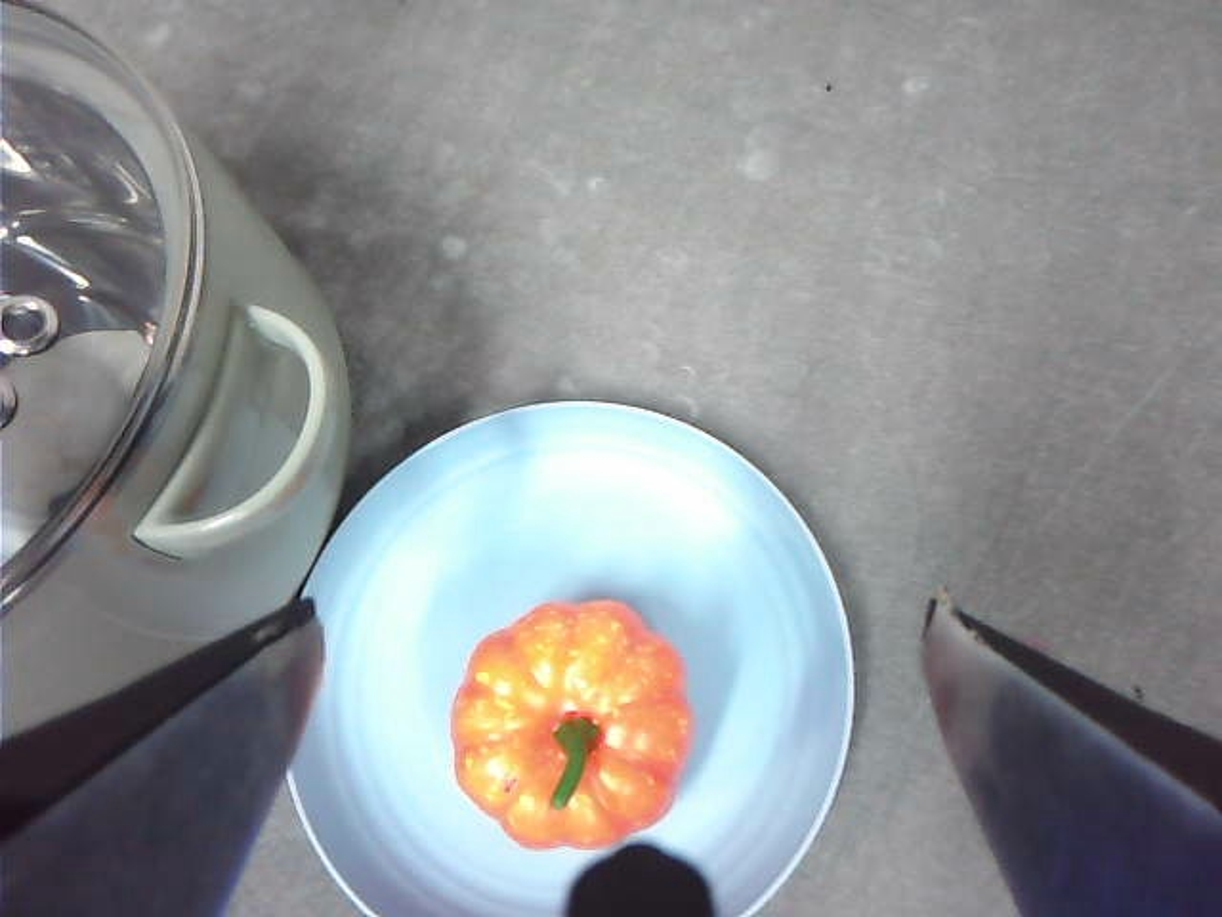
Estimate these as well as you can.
Before the grasp: does the pumpkin fit within a 5 centimetres grip aperture?
No.
How far away from the viewer does the pumpkin sit? (Unit: centimetres)
Roughly 26.4 centimetres.
